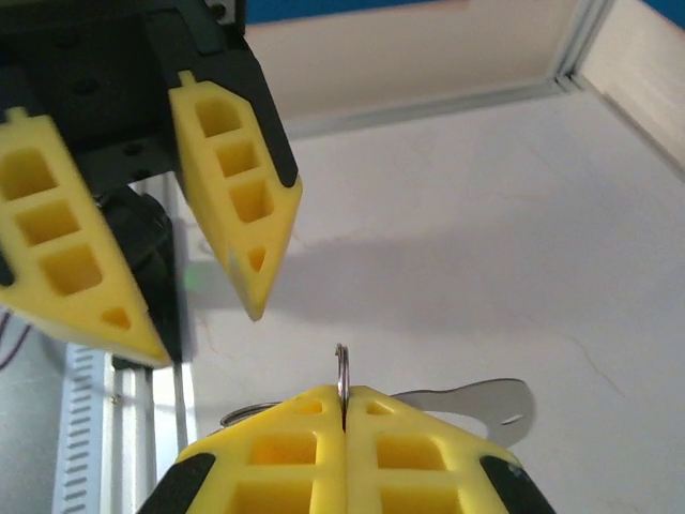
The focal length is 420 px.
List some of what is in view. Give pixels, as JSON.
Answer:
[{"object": "thin silver keyring", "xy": [341, 371]}]

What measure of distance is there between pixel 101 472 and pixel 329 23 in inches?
24.72

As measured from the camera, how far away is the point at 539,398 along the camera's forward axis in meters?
0.427

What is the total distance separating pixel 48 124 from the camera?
0.096m

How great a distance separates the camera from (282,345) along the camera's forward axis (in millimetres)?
455

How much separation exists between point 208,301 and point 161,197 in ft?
0.608

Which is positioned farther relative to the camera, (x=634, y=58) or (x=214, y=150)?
(x=634, y=58)

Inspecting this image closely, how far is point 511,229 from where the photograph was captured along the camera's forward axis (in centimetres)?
55.2

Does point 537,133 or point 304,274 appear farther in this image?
point 537,133

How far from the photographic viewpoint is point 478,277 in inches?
20.05

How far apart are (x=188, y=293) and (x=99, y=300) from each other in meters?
0.413

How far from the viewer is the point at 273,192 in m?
0.115

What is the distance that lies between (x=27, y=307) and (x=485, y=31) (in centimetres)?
79.4

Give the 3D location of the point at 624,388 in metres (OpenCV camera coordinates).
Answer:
(0.296, 0.137, 0.434)

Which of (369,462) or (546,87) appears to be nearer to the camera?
(369,462)

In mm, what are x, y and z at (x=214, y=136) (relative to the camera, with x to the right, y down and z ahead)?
(-33, -32, 112)

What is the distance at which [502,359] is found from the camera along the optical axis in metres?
0.450

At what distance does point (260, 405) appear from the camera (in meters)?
0.415
